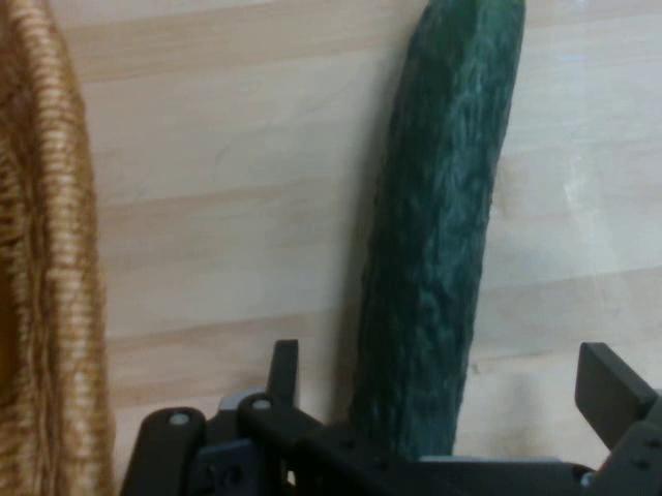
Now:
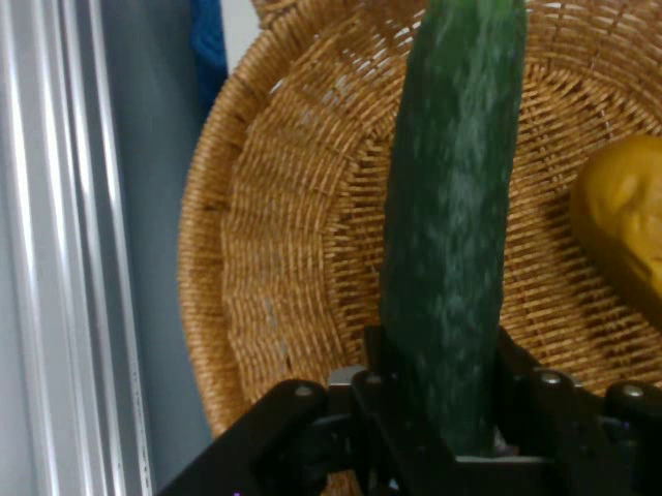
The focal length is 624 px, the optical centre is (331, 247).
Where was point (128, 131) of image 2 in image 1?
out of view
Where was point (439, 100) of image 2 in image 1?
moved
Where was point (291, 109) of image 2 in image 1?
out of view
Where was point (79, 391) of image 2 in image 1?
out of view
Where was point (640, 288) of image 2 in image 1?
out of view
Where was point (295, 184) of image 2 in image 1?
out of view
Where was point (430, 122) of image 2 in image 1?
moved
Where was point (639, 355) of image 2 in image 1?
out of view
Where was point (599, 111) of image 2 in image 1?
out of view
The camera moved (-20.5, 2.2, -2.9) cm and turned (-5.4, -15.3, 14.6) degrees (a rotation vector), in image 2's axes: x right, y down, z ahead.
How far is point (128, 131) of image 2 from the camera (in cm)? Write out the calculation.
Same point in image 1: out of view, so can't triangulate
Depth ~ 54.4 cm
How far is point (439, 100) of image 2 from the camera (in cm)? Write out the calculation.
Same point in image 1: it moved, so can't triangulate
Depth ~ 14.4 cm
